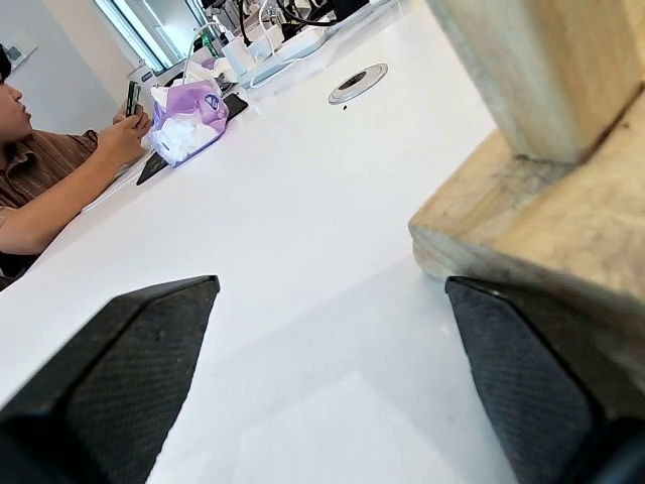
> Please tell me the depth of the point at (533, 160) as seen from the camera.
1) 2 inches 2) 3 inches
2
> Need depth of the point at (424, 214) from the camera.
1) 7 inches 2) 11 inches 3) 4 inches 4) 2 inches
3
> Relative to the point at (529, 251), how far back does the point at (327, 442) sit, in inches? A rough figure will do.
1 inch
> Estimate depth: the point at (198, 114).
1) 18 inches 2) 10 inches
1
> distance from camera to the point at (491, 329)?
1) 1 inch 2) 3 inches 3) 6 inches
2
